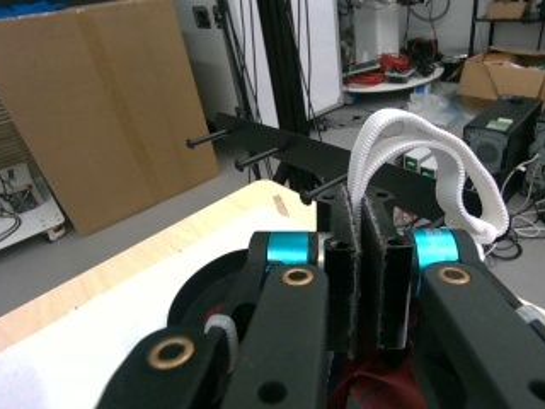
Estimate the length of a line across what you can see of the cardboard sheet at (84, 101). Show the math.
True span: about 72.3 cm
Edges: (19, 132), (186, 55)
Apparent span = sqrt((186 - 19)^2 + (132 - 55)^2) = 184 px
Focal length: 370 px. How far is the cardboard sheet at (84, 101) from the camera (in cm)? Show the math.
Distance from the camera = focal length * true span / apparent span = 370 * 72.3 / 184 = 145.4 cm
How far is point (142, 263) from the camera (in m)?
0.486
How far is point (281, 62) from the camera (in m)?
1.143
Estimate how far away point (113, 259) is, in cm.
49.9
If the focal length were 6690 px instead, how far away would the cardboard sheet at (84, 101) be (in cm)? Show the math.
Distance from the camera = focal length * true span / apparent span = 6690 * 72.3 / 184 = 2628.7 cm
